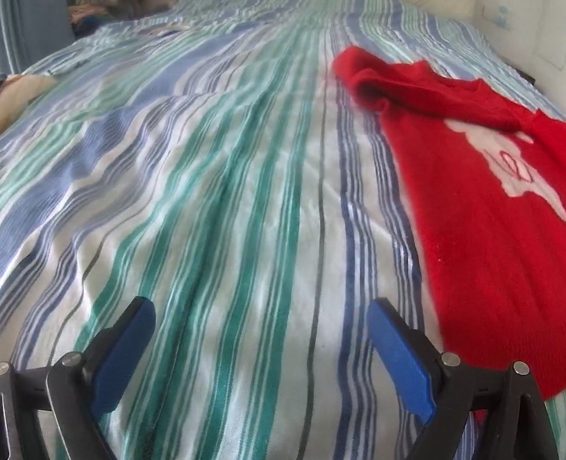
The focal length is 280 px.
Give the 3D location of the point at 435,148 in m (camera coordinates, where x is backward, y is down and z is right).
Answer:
(-0.224, -0.073, 0.140)

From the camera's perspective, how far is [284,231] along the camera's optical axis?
0.497ft

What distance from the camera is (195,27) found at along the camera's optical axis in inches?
23.71

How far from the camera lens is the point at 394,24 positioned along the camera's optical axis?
92.8 cm

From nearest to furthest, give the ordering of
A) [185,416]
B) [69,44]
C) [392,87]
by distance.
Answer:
[185,416] < [392,87] < [69,44]

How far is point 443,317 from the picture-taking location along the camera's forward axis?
4.79 inches

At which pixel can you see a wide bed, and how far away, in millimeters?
[216, 203], 163 millimeters

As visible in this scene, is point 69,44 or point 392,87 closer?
point 392,87

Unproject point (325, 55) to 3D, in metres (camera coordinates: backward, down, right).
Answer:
(-0.400, -0.288, 0.076)

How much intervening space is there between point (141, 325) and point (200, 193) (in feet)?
0.328

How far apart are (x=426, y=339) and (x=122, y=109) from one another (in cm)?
33.6

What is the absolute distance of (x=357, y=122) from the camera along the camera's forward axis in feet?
0.801

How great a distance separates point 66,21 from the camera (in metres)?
0.956

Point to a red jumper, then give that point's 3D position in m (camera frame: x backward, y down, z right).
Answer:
[500, 212], at (-0.177, -0.013, 0.176)

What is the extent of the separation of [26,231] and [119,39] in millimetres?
834

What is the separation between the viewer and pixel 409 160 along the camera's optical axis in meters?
0.207

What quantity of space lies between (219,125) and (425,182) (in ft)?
0.566

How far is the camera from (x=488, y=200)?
18.4cm

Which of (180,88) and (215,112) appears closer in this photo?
(215,112)
